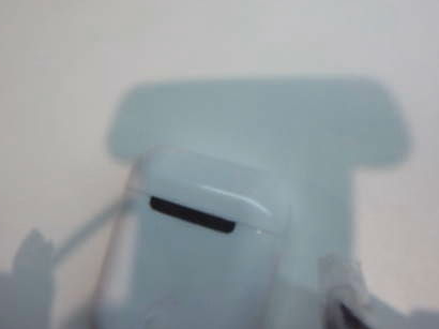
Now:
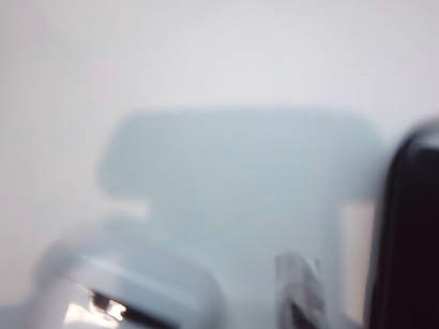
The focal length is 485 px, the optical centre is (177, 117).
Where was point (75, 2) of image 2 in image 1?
out of view
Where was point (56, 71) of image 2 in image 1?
out of view
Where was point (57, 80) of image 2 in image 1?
out of view
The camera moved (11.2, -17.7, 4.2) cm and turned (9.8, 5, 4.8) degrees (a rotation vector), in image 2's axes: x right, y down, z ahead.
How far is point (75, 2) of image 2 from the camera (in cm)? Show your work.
In image 1: out of view, so can't triangulate
Estimated depth ≈ 18.0 cm
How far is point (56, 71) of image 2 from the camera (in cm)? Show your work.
In image 1: out of view, so can't triangulate
Estimated depth ≈ 17.3 cm
